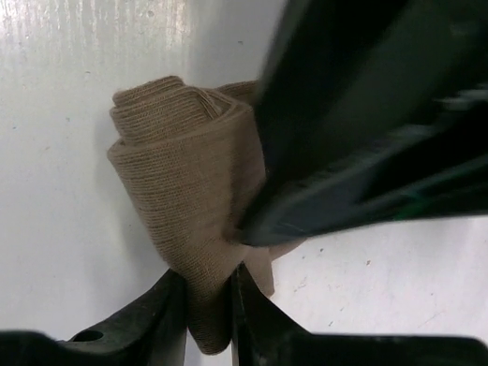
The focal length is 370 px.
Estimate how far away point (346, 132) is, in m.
0.07
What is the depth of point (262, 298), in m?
0.10
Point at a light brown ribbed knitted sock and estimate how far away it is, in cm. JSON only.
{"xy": [187, 158], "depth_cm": 10.9}
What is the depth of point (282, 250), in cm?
17.3
